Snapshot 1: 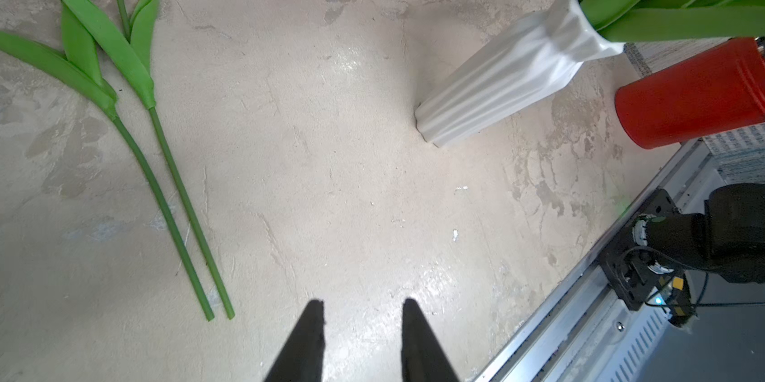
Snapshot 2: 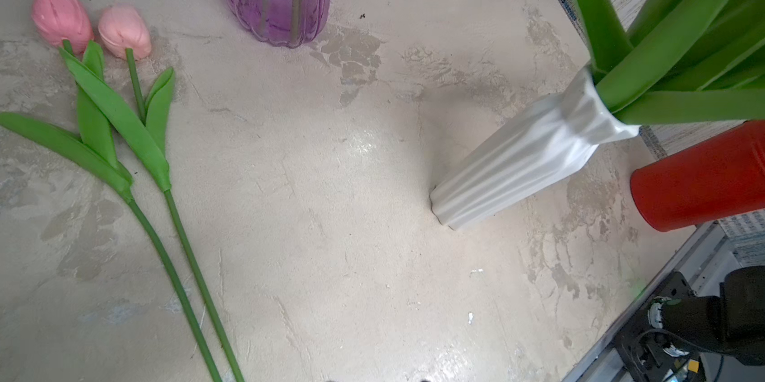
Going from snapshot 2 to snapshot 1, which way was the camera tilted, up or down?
Down.
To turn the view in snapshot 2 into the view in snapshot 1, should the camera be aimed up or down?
Down.
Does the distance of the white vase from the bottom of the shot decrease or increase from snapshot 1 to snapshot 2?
Decrease.
